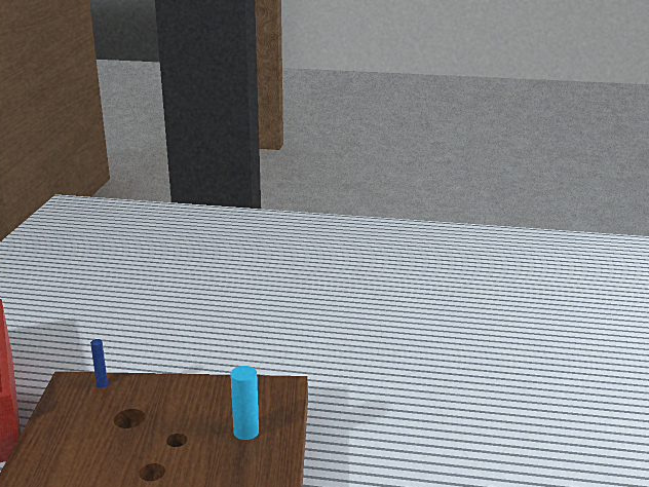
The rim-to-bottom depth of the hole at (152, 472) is 0.3 inches.
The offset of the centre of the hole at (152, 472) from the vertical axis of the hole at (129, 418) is 2.3 inches.
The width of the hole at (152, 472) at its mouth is 0.7 inches.
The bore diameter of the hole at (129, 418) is 0.8 inches.
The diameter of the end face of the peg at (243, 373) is 0.7 inches.
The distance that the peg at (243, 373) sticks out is 1.9 inches.
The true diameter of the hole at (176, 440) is 0.6 inches.
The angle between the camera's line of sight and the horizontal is 26°.
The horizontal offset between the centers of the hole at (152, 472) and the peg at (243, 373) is 2.7 inches.
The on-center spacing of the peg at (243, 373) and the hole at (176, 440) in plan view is 1.8 inches.
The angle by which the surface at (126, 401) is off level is 0°.
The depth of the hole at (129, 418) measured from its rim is 0.4 inches.
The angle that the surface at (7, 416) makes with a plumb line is 0°.
